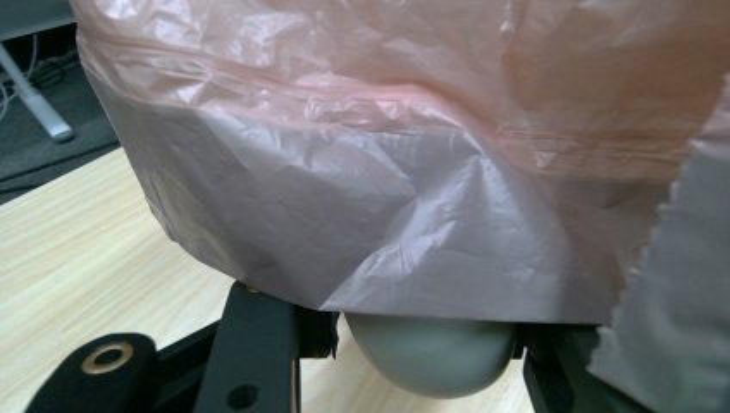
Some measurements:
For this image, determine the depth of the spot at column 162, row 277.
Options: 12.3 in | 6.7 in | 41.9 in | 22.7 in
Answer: 12.3 in
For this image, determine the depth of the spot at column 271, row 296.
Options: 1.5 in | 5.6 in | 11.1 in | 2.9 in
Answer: 2.9 in
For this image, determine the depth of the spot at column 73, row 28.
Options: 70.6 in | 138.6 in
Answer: 70.6 in
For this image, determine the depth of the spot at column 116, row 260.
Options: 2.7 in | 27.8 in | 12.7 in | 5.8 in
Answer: 12.7 in
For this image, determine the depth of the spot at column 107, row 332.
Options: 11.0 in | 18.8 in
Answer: 11.0 in
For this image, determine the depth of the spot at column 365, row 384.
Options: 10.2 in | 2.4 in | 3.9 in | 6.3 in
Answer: 10.2 in
